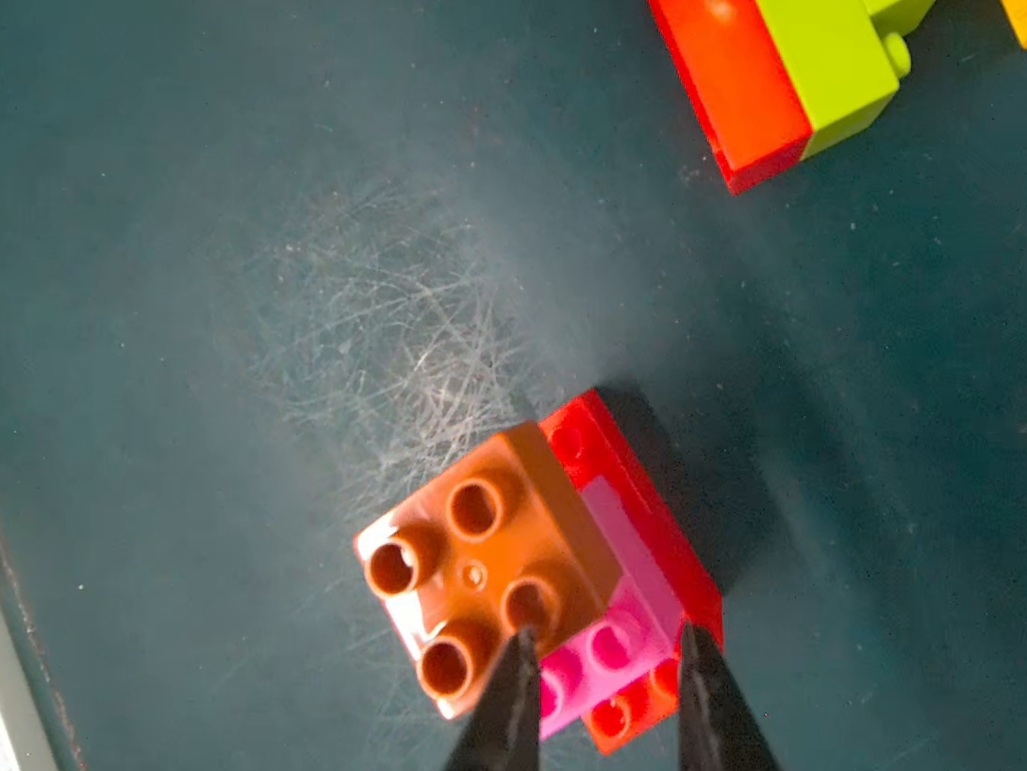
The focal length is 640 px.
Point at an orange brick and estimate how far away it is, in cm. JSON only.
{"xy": [488, 557], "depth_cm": 9.3}
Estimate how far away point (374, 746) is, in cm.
18.8
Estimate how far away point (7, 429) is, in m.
0.214
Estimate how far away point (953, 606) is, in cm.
16.0
